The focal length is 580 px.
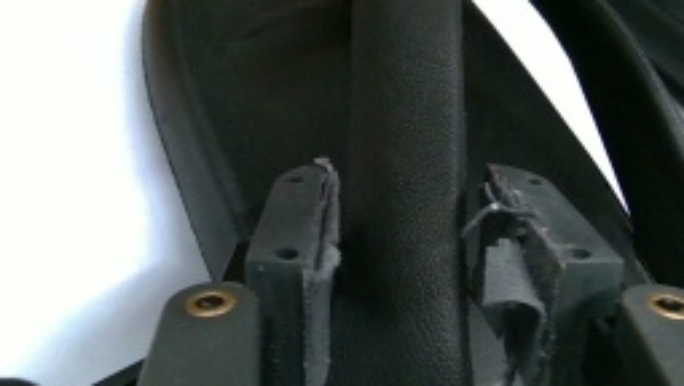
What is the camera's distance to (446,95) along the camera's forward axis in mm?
107

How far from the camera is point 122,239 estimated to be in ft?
0.47

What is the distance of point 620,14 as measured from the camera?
0.783 ft

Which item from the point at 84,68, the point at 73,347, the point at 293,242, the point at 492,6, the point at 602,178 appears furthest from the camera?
the point at 492,6

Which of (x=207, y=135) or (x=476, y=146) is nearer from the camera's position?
(x=207, y=135)

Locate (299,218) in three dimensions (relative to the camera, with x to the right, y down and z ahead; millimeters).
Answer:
(-6, 4, 87)

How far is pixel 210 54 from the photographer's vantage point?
168 mm

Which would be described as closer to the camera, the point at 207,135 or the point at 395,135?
the point at 395,135

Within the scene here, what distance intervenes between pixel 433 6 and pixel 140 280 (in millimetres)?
91

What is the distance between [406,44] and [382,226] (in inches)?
1.56

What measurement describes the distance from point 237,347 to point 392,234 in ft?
0.12

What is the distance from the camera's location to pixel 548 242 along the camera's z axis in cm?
7.8

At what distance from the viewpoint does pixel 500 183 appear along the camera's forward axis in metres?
0.10

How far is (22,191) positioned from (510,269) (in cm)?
11.8

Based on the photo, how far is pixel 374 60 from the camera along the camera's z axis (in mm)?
113

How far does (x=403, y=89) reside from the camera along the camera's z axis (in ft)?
0.35

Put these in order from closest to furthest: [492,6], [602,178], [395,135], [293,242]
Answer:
1. [293,242]
2. [395,135]
3. [602,178]
4. [492,6]

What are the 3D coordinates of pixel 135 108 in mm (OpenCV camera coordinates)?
(-58, -24, 166)

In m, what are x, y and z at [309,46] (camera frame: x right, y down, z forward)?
(-0.010, -0.047, 0.185)

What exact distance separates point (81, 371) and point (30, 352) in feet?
0.04

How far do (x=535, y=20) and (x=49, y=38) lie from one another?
18.8 centimetres

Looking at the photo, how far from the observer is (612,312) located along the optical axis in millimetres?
75

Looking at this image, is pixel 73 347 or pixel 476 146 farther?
pixel 476 146
